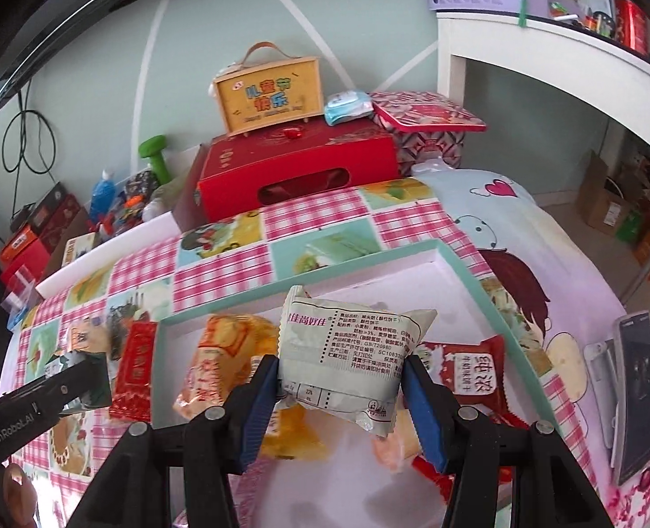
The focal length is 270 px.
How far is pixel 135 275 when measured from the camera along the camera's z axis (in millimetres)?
309

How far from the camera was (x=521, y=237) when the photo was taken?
10.60 inches

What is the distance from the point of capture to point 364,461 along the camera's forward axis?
153 mm

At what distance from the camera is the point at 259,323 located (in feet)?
0.70

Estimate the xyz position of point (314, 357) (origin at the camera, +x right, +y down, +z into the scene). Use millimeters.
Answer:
(-4, 38, 107)

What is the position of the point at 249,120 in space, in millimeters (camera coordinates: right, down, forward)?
(-152, -290, 482)

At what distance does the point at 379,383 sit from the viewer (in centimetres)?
9.5

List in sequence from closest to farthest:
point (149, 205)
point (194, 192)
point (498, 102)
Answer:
point (149, 205) → point (194, 192) → point (498, 102)

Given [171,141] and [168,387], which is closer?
[168,387]

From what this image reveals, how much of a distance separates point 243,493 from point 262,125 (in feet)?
1.87

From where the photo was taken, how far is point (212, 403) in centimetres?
16.6

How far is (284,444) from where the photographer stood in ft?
0.47

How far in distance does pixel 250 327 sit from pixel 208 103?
1.820ft

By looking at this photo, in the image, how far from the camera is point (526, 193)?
338 mm

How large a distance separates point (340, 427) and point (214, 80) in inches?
22.20

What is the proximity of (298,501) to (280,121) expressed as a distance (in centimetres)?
58.4

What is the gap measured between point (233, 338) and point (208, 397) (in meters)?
0.05

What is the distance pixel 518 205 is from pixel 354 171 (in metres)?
0.26

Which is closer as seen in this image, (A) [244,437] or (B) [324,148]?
(A) [244,437]

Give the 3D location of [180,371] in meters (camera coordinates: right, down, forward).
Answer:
(-0.139, 0.099, 0.220)

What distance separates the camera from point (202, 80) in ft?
1.53

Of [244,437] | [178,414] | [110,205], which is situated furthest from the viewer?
[110,205]

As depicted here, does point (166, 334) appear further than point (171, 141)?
No
